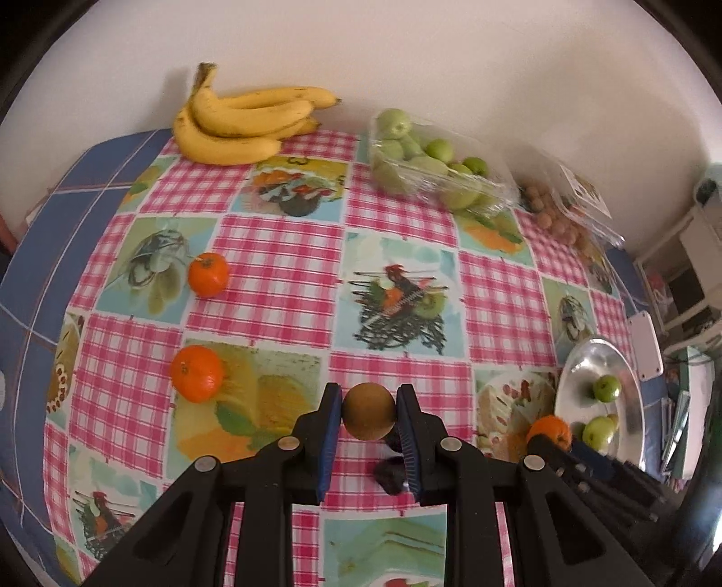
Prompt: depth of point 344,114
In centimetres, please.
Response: Approx. 31.4 centimetres.

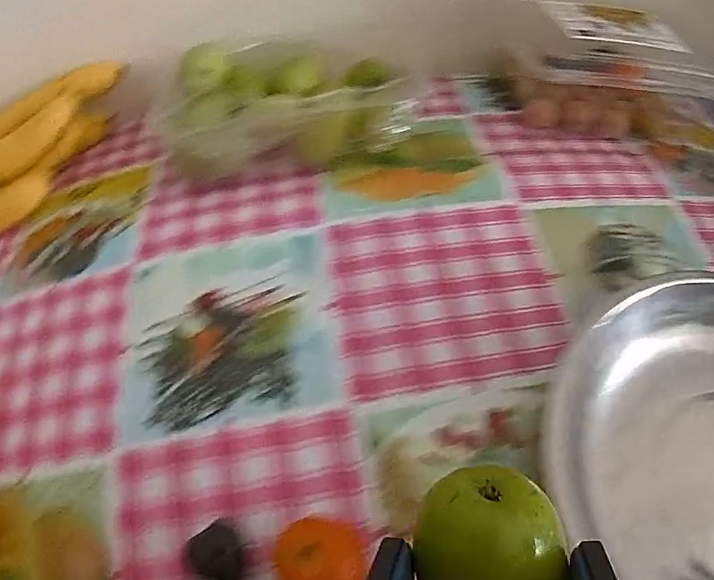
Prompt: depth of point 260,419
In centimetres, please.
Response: Approx. 24.2 centimetres.

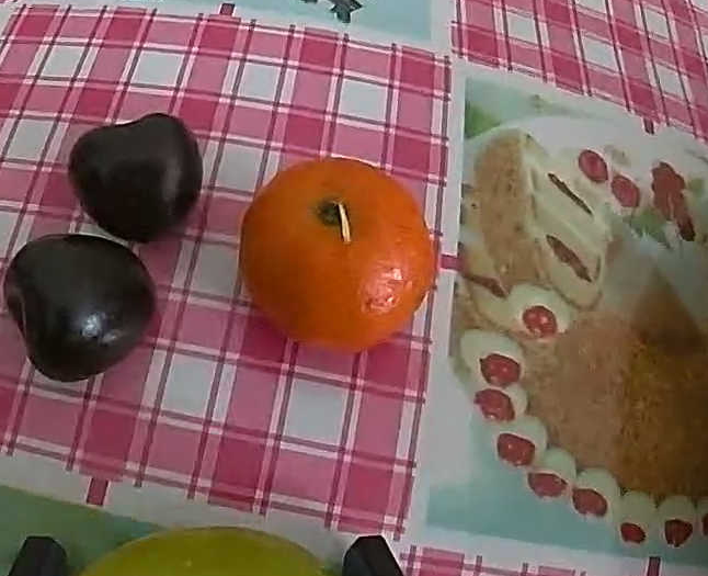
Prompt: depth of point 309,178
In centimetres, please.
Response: Approx. 12.1 centimetres.

